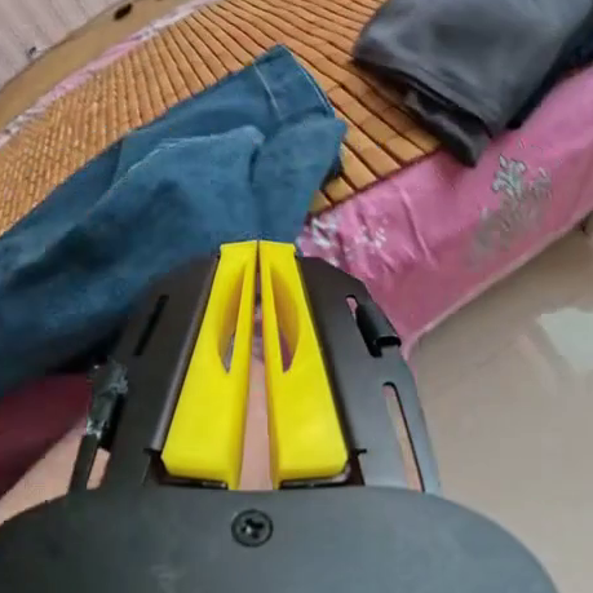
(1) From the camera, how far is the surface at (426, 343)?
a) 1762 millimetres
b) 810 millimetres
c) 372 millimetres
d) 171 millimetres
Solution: b
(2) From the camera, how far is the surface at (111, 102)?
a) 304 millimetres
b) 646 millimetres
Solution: b
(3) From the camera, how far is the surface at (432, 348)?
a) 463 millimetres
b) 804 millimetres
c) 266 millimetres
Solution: b
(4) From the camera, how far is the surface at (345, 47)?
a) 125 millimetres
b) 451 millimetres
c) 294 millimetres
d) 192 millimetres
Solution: b
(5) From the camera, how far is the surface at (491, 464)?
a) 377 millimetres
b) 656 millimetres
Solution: b
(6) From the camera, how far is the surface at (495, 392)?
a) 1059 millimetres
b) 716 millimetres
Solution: b
